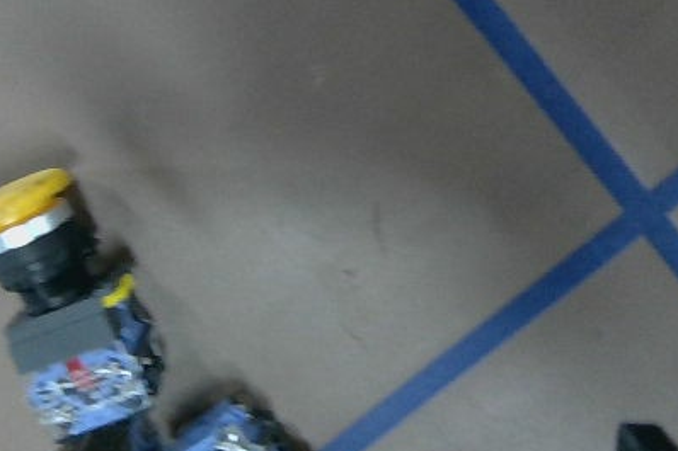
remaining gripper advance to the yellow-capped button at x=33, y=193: 9.0 cm
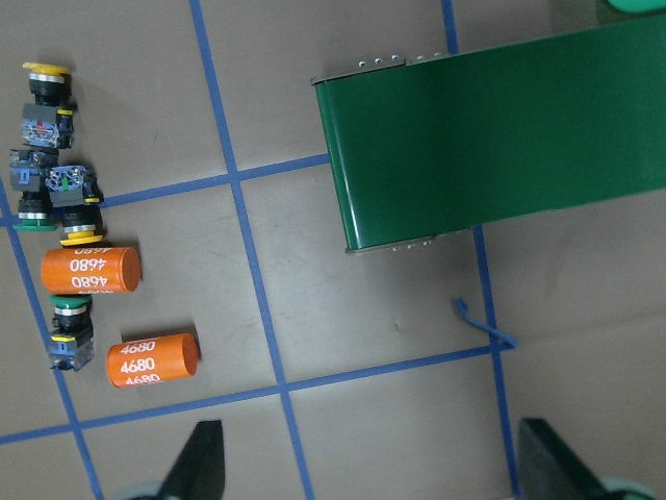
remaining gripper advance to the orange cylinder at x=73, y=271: 30.6 cm
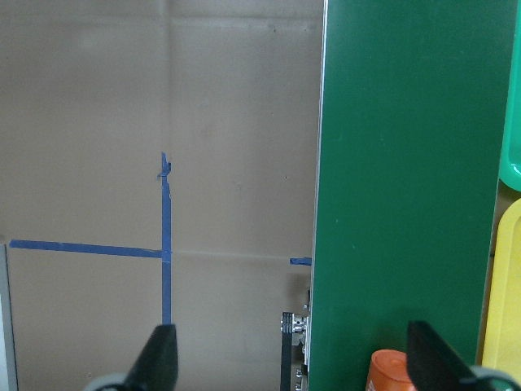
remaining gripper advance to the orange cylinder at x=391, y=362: 15.7 cm
